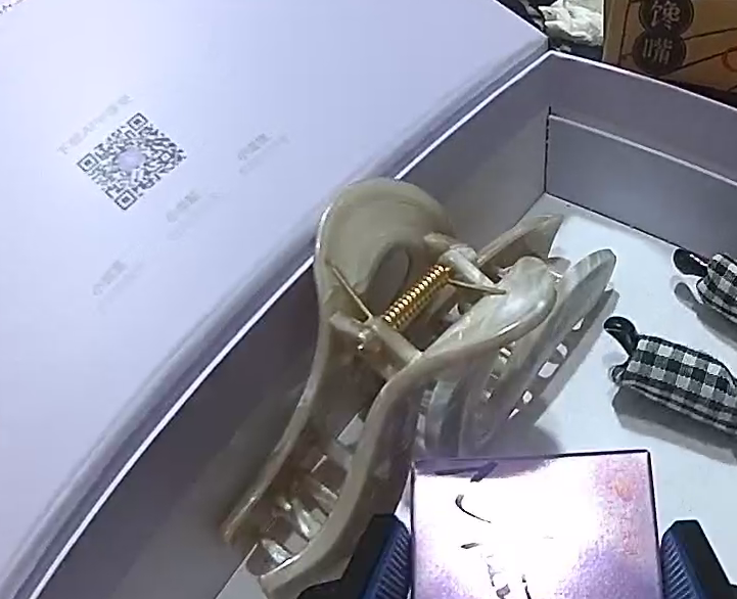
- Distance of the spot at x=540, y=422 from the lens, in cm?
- 15.3 centimeters
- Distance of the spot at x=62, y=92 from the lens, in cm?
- 13.4 centimeters
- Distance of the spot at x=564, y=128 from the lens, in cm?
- 18.1 centimeters
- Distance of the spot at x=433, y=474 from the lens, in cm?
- 11.8 centimeters
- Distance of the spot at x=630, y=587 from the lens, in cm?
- 9.6 centimeters
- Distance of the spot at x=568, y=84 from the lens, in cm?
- 17.0 centimeters
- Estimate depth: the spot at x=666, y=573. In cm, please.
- 9.6 centimeters
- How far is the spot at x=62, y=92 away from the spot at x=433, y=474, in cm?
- 12.3 centimeters
